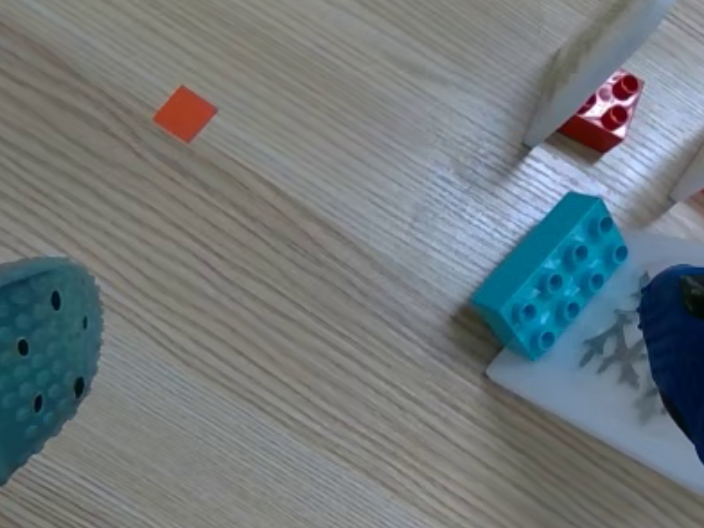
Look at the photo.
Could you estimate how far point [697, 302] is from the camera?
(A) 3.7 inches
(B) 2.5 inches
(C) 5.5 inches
(A) 3.7 inches

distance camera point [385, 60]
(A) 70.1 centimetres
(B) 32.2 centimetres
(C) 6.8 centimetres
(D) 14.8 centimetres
(B) 32.2 centimetres

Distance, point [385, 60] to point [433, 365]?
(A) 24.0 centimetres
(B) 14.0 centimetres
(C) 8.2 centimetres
(B) 14.0 centimetres

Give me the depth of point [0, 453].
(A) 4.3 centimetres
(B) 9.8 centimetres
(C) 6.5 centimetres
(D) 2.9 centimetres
(B) 9.8 centimetres

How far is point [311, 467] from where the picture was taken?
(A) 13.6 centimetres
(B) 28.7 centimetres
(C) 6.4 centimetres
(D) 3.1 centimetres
(B) 28.7 centimetres

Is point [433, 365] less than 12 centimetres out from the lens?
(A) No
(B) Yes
(A) No

